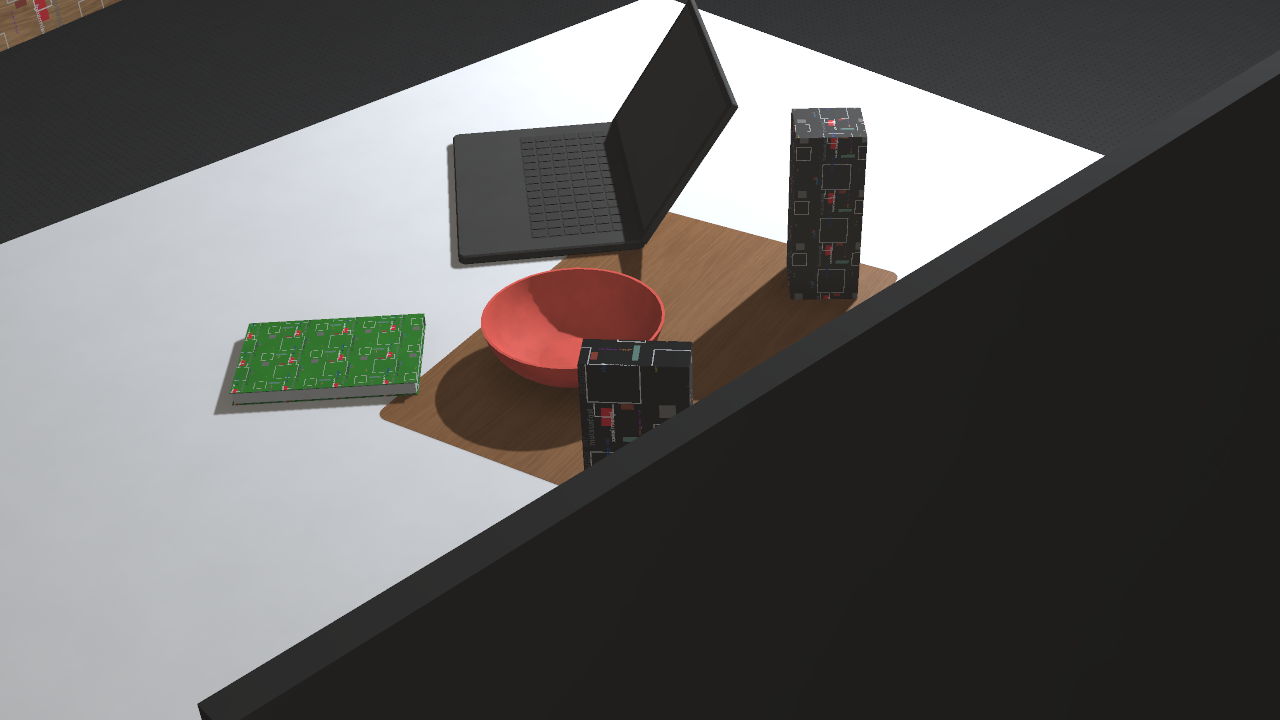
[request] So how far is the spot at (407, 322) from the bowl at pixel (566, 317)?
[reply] 0.17 m
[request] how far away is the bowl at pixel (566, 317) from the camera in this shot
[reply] 1.59 m
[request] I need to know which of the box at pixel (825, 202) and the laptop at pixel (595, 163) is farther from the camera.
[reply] the laptop
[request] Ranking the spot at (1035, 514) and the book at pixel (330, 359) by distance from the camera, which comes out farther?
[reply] the book at pixel (330, 359)
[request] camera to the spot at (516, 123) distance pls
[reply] 2.01 m
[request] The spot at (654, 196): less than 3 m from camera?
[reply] yes
